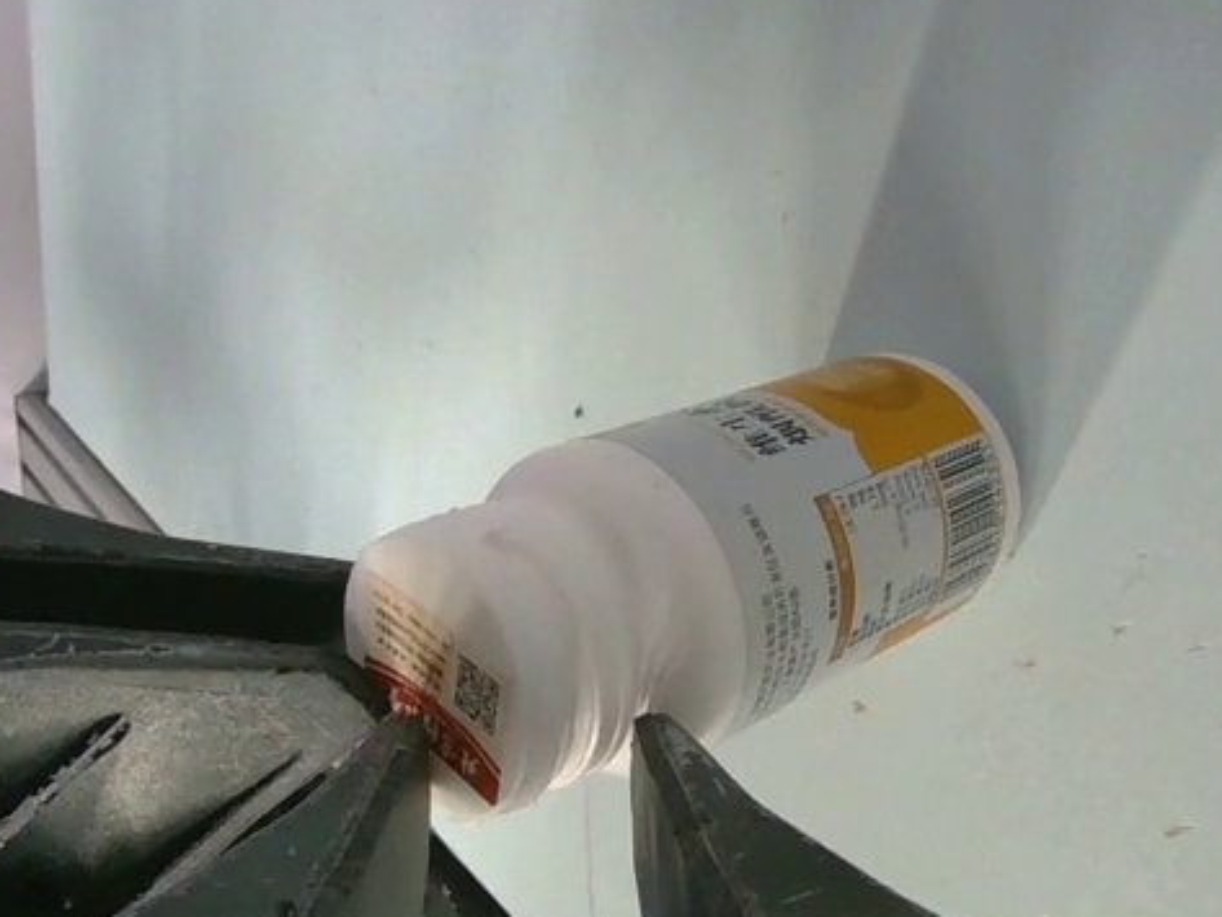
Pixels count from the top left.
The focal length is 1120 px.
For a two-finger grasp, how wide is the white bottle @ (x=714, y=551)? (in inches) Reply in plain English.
1.8in wide.
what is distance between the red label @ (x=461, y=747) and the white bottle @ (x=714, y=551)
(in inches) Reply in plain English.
About 1.7in.
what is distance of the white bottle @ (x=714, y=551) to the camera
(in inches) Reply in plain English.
Estimated at 5.8in.
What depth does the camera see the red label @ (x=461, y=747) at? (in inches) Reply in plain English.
It's about 5.5in away.
